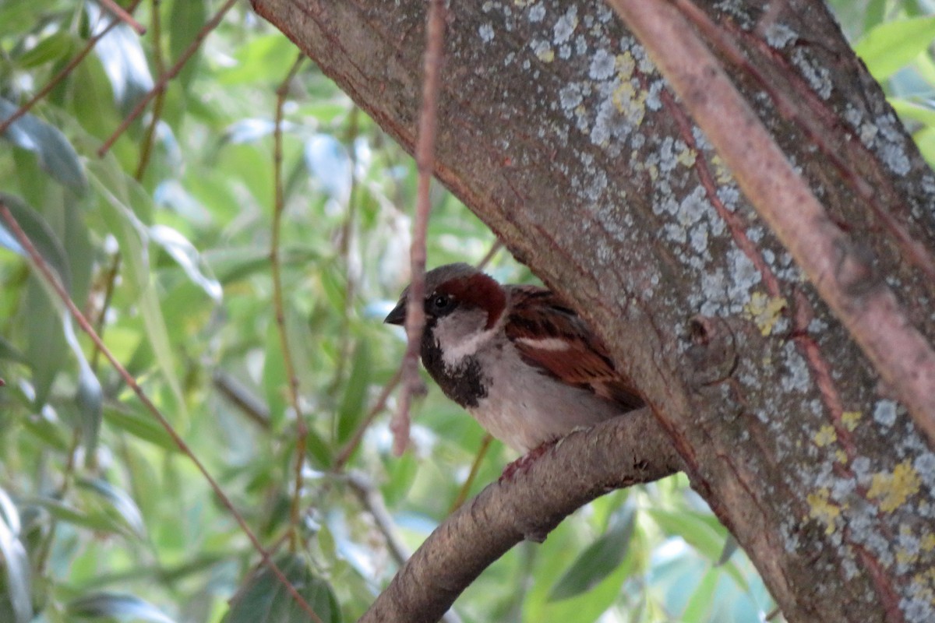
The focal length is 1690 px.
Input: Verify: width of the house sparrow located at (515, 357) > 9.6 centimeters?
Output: no
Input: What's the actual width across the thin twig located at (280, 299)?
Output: ~0.3 centimeters
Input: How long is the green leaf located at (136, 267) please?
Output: ~10.8 centimeters
